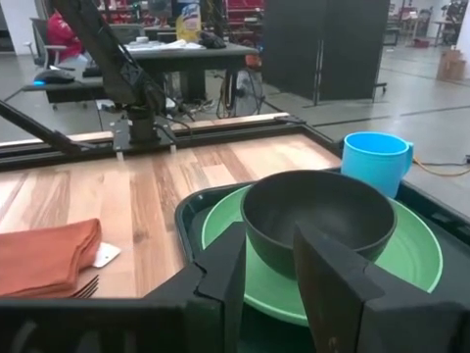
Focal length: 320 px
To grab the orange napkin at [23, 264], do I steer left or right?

left

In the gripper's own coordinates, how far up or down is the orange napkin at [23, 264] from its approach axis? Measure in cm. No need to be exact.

Roughly 16 cm down.

